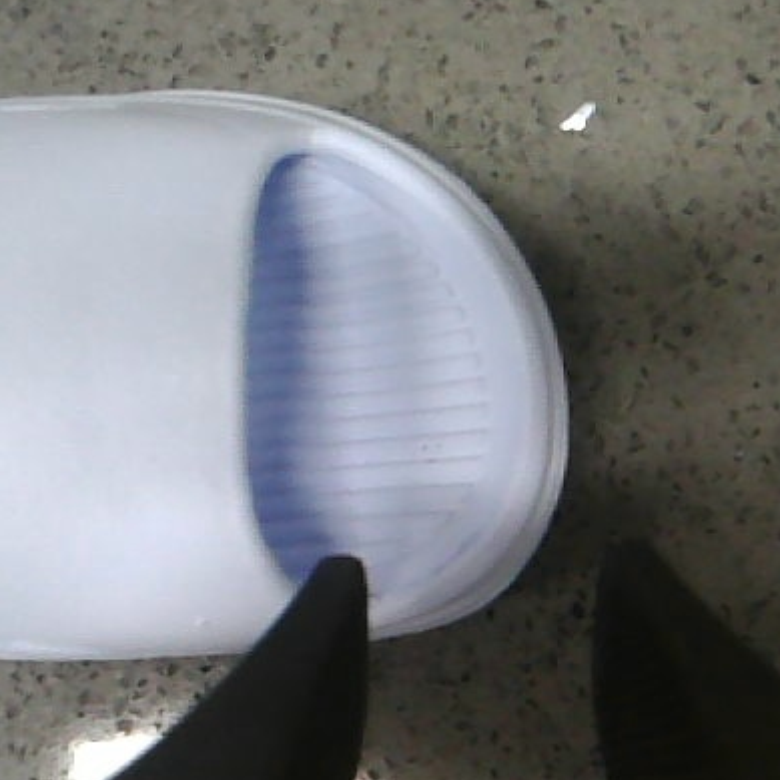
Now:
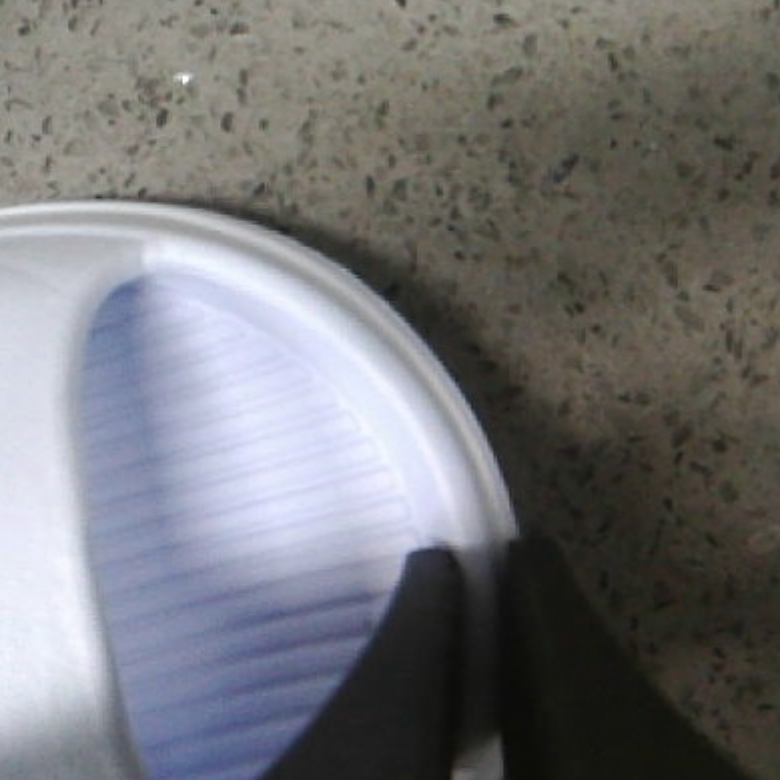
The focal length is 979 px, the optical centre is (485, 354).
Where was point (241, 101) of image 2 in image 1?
[333, 46]
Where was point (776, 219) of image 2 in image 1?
[741, 165]
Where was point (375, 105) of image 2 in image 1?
[438, 57]
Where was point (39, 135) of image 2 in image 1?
[170, 58]
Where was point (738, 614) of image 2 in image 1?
[696, 458]
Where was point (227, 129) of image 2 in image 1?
[320, 66]
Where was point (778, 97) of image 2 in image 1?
[747, 76]
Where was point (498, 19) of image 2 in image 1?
[538, 2]
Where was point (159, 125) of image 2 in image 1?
[267, 59]
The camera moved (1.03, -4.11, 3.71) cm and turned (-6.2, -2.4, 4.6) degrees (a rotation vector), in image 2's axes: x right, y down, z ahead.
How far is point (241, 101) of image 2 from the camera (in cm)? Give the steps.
Same point in image 1: (333, 46)
Lens distortion: small
With the camera's turn undone = (333, 46) rotated by (6.2, 2.4, -4.6) degrees = (340, -60)
Parallax in y = -60 - 101 = -161 px
Pixels from centre = -60 - 354 = -414 px
Depth = (focal length × move down - pixels from centre × move ahead) / parallax = (979 × (-4.11) - (-414) × 3.71) / (-161) = (-4023.69 - (-1535.94)) / (-161) = -2487.75 / (-161) = 15.5 cm
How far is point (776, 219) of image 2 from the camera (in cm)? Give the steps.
Same point in image 1: (741, 165)
Lens distortion: small
With the camera's turn undone = (741, 165) rotated by (6.2, 2.4, -4.6) degrees = (772, 27)
Parallax in y = 27 - 219 = -192 px
Pixels from centre = 27 - 354 = -327 px
Depth = (focal length × move down - pixels from centre × move ahead) / parallax = (979 × (-4.11) - (-327) × 3.71) / (-192) = (-4023.69 - (-1213.17)) / (-192) = -2810.52 / (-192) = 14.6 cm
